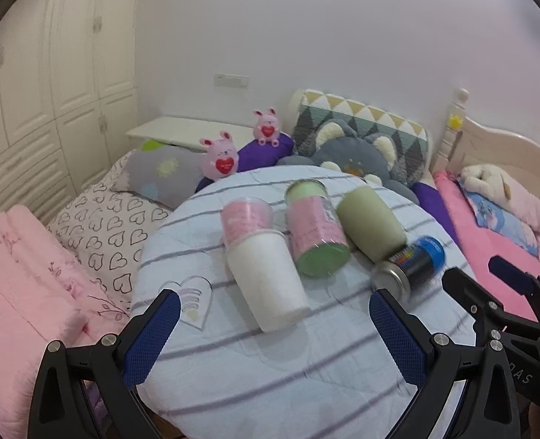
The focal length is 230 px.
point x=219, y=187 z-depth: 40 centimetres
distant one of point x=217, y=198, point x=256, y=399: point x=217, y=198
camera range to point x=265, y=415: 14 centimetres
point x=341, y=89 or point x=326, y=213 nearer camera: point x=326, y=213
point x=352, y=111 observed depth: 94 centimetres
